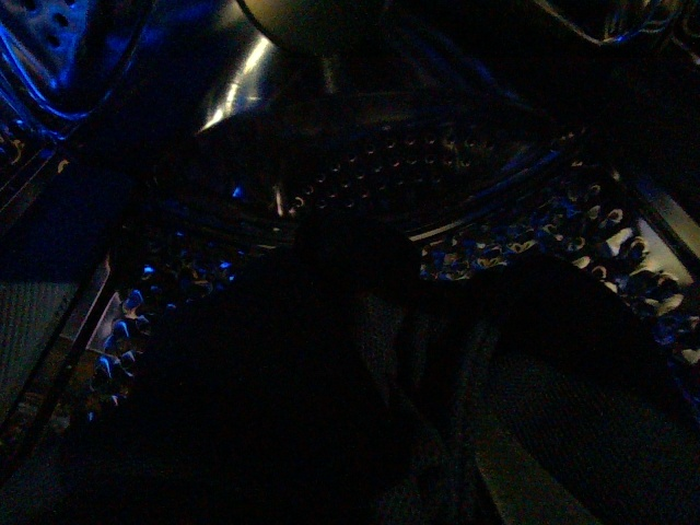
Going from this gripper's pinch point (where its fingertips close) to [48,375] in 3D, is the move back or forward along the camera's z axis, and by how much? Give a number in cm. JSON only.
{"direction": "forward", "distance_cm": 15.8}

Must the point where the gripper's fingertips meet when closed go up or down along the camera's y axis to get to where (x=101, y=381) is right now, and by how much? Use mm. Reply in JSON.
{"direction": "down", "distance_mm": 55}

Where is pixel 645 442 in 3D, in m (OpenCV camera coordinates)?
(0.059, 0.035, 0.086)

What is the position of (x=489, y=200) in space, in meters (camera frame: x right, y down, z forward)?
(0.142, -0.069, 0.442)

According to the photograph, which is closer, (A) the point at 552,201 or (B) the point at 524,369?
(B) the point at 524,369

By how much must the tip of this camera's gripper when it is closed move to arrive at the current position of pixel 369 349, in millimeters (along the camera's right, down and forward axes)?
(-6, -2, -15)

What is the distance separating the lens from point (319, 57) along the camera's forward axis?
33.4 cm

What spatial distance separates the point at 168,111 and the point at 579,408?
35.5 cm

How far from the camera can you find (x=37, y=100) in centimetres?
32.4

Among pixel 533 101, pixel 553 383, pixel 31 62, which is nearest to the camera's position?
pixel 553 383

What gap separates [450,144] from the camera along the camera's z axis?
0.430 m

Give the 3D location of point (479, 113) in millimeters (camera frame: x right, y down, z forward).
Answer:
(121, -145, 406)

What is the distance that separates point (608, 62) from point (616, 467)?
1.172ft

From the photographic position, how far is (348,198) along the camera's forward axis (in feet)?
1.521

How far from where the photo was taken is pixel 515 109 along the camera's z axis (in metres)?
0.398

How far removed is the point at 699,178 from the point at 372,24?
9.81 inches

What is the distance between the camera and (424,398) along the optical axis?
0.259ft

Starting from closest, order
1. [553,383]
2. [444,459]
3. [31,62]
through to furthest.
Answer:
[444,459] < [553,383] < [31,62]

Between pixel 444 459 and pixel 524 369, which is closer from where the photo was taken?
pixel 444 459

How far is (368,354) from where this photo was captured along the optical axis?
0.086 m

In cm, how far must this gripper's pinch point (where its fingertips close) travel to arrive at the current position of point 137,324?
27.7

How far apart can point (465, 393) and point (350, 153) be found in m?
0.391

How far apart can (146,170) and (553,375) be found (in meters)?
0.380

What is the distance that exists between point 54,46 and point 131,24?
65 mm

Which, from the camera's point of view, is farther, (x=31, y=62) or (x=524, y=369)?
(x=31, y=62)

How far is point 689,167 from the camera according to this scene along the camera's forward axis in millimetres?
296

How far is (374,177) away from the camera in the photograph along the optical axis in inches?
17.83
